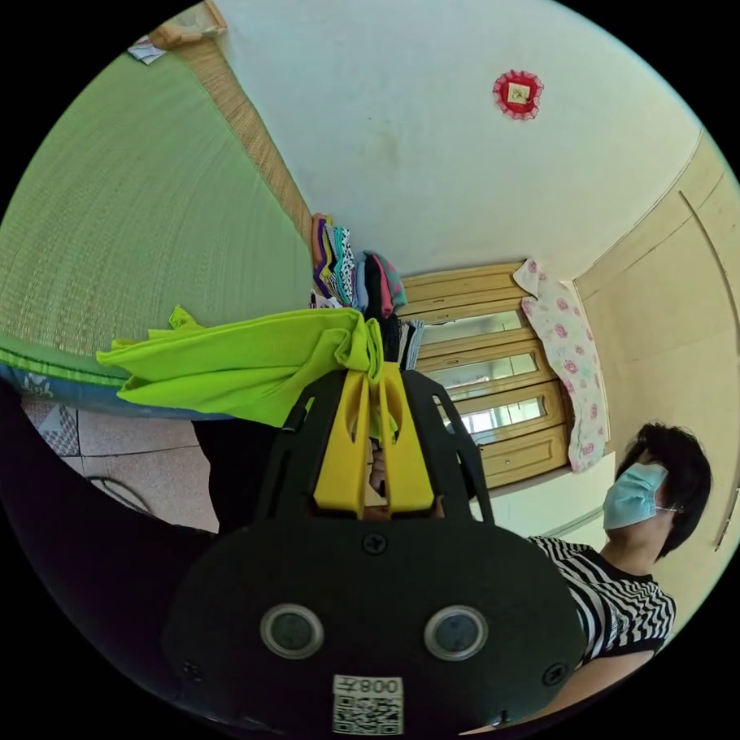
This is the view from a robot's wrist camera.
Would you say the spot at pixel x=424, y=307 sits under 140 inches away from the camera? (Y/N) Y.
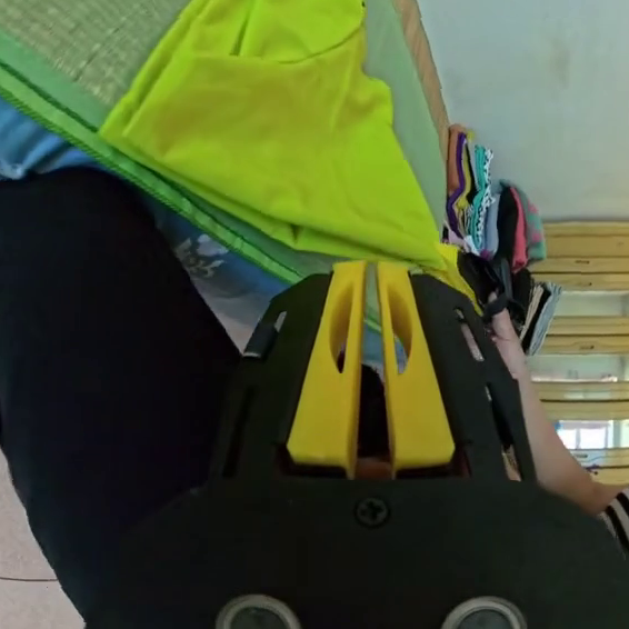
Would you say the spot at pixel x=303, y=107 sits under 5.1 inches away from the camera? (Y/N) N.
